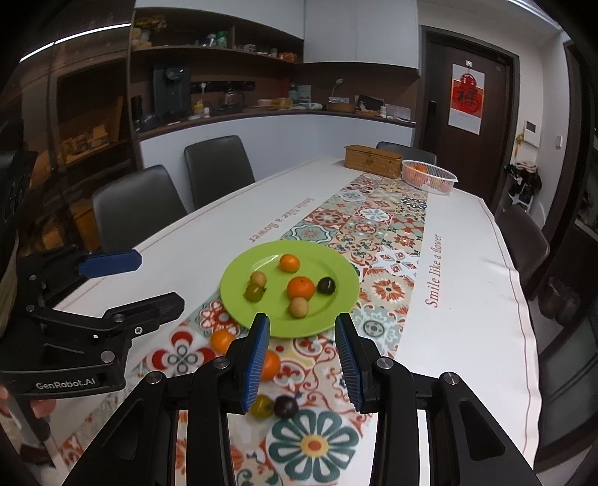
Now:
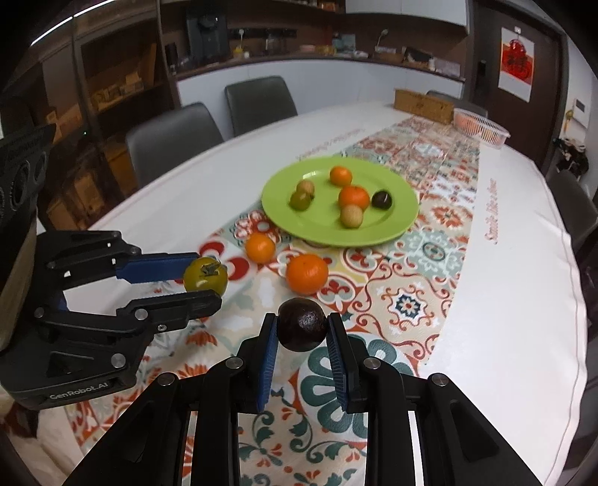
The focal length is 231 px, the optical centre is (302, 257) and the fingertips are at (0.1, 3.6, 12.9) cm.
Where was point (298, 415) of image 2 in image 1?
[270, 470]
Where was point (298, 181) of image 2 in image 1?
[251, 270]
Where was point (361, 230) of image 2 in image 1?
[307, 318]
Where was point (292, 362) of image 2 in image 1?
[260, 432]
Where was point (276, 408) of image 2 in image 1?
[252, 466]
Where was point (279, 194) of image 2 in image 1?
[235, 284]
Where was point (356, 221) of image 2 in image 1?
[302, 312]
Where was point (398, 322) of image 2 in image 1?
[342, 395]
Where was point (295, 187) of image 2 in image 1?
[249, 278]
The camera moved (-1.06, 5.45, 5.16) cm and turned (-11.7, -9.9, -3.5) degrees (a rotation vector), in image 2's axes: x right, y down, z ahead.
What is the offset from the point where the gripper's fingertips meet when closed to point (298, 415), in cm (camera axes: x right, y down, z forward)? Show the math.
In image 1: (270, 470)
Lens distortion: too large to triangulate
Depth ≈ 14.9 cm
Right of the camera ≈ -0.3 cm
Down from the camera ≈ 12.2 cm
Offset = (right, down, depth) − fingertips = (-0.3, 12.2, 14.9) − (0.1, 3.6, 12.9) = (-0.4, 8.6, 2.0) cm
If I closed now, would that point be between the fingertips? no
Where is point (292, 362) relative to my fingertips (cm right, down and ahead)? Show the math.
In image 1: (260, 432)
Lens distortion: too large to triangulate
Depth ≈ 18.1 cm
Right of the camera ≈ -0.9 cm
Down from the camera ≈ 8.8 cm
Offset = (right, down, depth) − fingertips = (-0.9, 8.8, 18.1) − (0.1, 3.6, 12.9) = (-1.0, 5.2, 5.2) cm
If I closed now, would that point be between the fingertips? no
